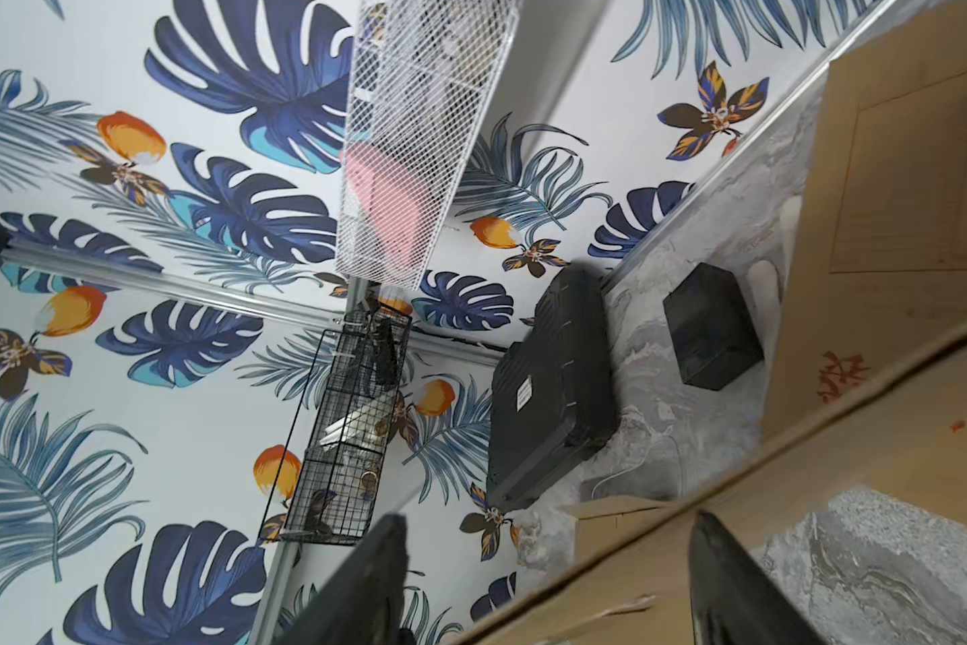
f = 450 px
<question>Which way, left or right, should the black case seen at x=553, y=421 be dragged across the image to reach the black box seen at x=706, y=312?</question>
<answer>right</answer>
<question>Is the measured width of the black box seen at x=706, y=312 below 4 centimetres? Reply YES or NO.</question>
<answer>NO</answer>
<question>The black case seen at x=553, y=421 is the goal: which vertical direction on screen gets the black box seen at x=706, y=312 there?</question>
<answer>down</answer>
